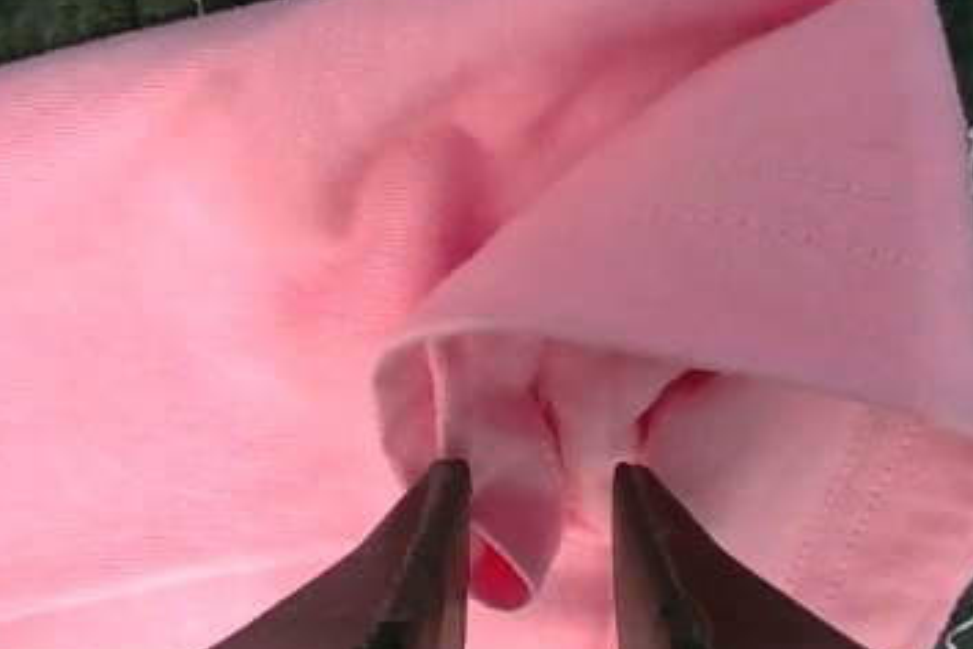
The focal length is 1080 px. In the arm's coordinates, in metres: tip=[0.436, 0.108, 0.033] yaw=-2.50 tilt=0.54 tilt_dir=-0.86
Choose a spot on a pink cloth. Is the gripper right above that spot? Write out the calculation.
Pink cloth: pixel (53, 356)
Where the gripper would land: (540, 454)
Error right in the picture ≈ -0.074 m
Error up in the picture ≈ 0.015 m
Picture right, in the arm's axes = (cos(yaw), sin(yaw)) = (cos(-2.50), sin(-2.50)) = (-0.801, -0.598)
Picture up, in the arm's axes = (-sin(yaw), cos(yaw)) = (0.598, -0.801)
Move = error right * picture right + error up * picture up = -0.074 * (-0.801, -0.598) + 0.015 * (0.598, -0.801) = (0.068, 0.032) m
Target = tip + move = (0.436, 0.108) + (0.068, 0.032) = (0.504, 0.140) m
Distance to move = sqrt(0.068^2 + 0.032^2) = 0.075 m
Lined up (within 0.02 m)? 0.075 >= 0.02, so no
